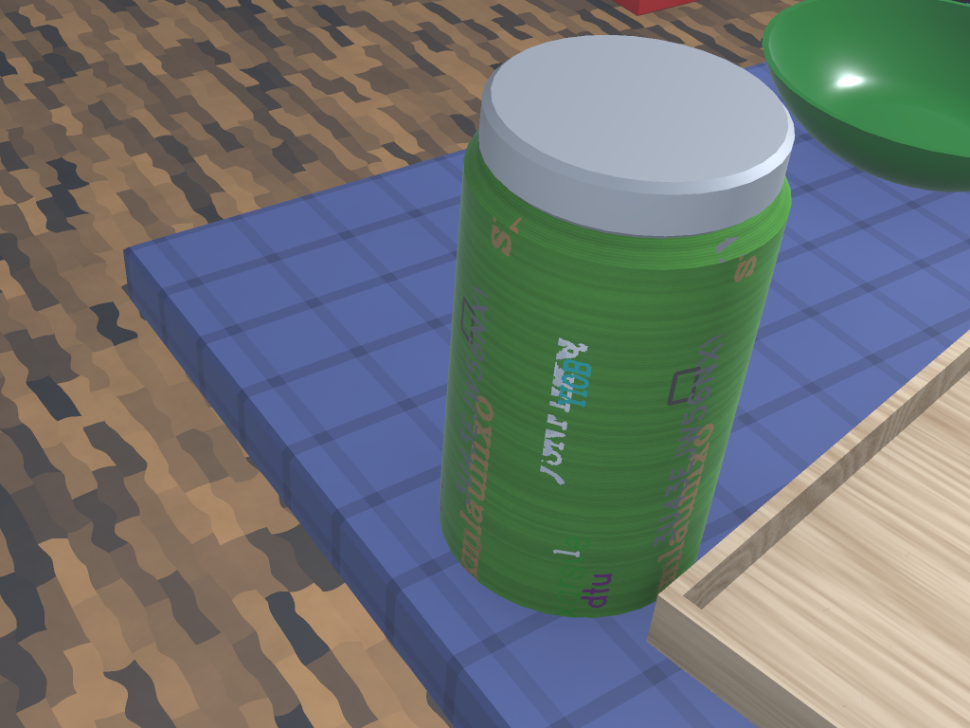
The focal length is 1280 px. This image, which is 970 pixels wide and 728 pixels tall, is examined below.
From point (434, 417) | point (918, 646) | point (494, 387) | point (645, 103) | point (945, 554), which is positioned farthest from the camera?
point (434, 417)

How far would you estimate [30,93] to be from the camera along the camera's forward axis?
1998 mm

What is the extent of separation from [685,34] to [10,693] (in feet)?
5.477

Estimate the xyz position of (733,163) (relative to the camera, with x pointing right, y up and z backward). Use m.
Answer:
(0.056, 0.045, -0.292)

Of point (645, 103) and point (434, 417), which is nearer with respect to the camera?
point (645, 103)

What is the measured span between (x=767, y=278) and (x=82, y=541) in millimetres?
1123

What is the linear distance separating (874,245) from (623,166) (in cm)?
29.0

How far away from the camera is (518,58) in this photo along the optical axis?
32.4 cm

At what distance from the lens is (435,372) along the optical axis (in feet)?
1.508

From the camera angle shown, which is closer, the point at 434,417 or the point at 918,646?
the point at 918,646

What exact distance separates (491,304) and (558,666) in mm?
113

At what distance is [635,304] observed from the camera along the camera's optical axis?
11.74 inches

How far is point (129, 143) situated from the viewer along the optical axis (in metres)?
1.906

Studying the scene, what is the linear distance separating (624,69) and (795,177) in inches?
11.00

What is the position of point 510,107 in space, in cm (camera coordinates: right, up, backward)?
(0.6, 6.1, -30.4)

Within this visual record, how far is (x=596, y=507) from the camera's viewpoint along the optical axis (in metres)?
0.342

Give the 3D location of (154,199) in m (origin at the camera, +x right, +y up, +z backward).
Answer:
(-0.462, 0.230, -1.798)

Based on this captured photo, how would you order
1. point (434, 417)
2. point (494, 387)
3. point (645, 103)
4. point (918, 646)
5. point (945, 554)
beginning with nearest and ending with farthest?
point (645, 103) < point (494, 387) < point (918, 646) < point (945, 554) < point (434, 417)

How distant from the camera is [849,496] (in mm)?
419

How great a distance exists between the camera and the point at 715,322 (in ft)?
1.014

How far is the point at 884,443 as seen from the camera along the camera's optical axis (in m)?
0.436

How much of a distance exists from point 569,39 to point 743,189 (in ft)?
0.239
